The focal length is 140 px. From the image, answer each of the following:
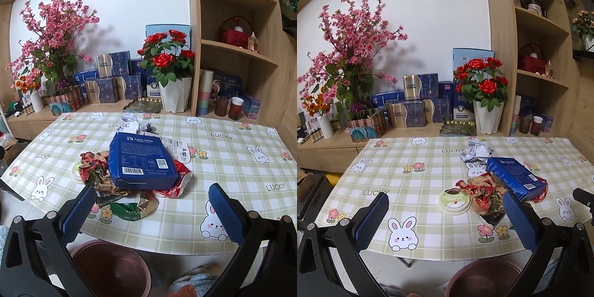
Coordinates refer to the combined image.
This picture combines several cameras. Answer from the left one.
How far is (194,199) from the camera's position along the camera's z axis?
297 millimetres

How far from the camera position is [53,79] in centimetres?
86.4

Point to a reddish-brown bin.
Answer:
(111,267)

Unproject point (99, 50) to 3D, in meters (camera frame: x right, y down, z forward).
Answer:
(-0.379, -0.738, 0.827)

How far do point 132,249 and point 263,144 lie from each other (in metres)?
0.613

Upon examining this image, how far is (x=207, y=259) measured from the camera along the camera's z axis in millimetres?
504

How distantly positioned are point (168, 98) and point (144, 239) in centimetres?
59.8

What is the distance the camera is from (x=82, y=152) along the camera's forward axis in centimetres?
44.3

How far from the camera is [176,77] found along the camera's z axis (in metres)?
0.546

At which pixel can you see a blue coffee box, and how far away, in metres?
(142,159), 0.289 metres

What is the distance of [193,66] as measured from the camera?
54.4cm

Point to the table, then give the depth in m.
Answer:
(243, 159), 0.380 m

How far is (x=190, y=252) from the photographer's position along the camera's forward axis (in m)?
0.203

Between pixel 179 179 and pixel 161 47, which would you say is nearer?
pixel 179 179

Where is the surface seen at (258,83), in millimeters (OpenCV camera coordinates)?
(640, -379, 563)

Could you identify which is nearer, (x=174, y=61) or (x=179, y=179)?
(x=179, y=179)

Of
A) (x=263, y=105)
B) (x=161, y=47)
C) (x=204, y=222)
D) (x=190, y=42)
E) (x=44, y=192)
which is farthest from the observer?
(x=190, y=42)

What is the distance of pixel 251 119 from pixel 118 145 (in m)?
0.766

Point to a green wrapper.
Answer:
[129, 209]

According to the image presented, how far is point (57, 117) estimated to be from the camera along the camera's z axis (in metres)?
0.801

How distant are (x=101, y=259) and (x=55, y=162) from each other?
413 mm
